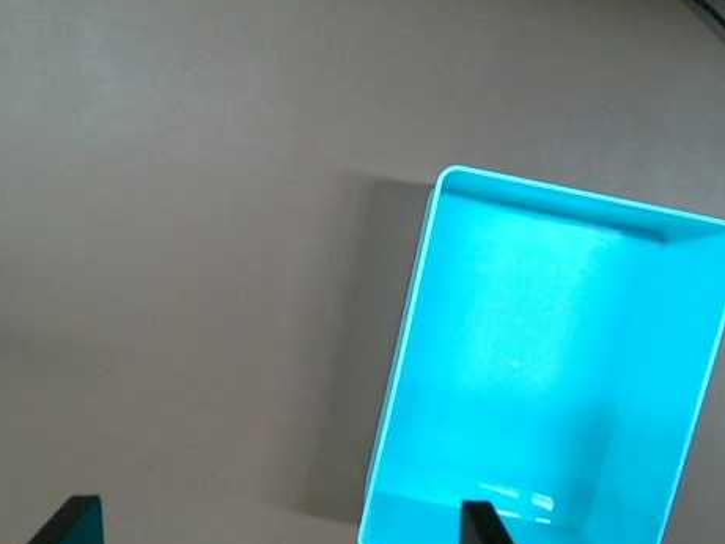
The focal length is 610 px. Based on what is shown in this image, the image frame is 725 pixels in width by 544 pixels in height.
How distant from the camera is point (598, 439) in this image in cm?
58.9

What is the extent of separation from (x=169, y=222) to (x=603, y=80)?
415 millimetres

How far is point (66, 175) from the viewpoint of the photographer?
21.79 inches

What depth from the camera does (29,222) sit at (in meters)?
0.556

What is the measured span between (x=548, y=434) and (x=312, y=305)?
258 mm

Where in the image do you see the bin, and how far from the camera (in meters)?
[552,384], 0.583 meters

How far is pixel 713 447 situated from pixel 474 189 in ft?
1.136

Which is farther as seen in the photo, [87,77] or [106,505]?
[106,505]

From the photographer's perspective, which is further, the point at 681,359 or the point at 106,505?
the point at 106,505

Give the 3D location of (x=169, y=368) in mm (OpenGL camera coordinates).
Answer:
(-186, -93, -573)

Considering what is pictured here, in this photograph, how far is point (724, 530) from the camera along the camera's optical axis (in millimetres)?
604

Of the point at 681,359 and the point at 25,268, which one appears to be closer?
the point at 681,359

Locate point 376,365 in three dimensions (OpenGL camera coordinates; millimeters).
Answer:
(13, -89, -579)

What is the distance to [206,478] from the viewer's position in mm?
584

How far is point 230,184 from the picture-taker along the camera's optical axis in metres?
0.559

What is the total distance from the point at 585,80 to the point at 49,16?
48.8 cm

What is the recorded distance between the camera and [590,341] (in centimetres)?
58.1

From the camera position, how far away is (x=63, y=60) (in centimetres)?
54.4
